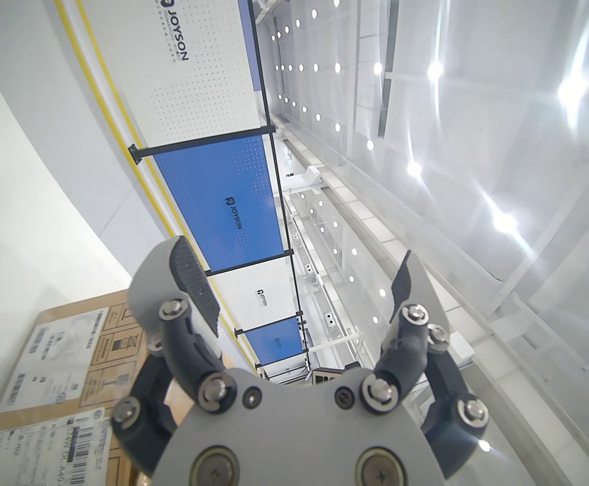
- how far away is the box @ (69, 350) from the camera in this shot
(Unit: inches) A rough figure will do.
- 8 in
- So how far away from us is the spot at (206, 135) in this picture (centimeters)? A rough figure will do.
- 181 cm
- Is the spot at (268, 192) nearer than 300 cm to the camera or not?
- yes
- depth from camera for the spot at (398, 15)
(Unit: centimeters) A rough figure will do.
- 608 cm
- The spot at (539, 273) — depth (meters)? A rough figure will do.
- 4.64 m
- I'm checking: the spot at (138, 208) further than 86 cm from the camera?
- yes
